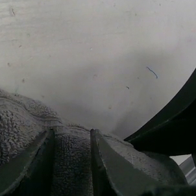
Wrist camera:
Pixel column 109, row 108 farther than pixel column 168, row 133 by in inches? Leave out the unit. 1.7
What depth does the camera see pixel column 143, row 114 at in inches? Leave out the unit. 11.1
Need depth of pixel column 137, row 47 from the camera. I need it in inches. Leave out the unit. 10.5
What's the range from the camera to pixel column 176, row 139 in inches? Leave out the unit. 8.3
From the camera's point of view, which is nearer: pixel column 4, row 108 or pixel column 165, row 111? pixel column 4, row 108
Please compute the straight-line distance between pixel column 143, row 114 and pixel column 176, row 139. I need it in inches. Leave out the unit. 3.0
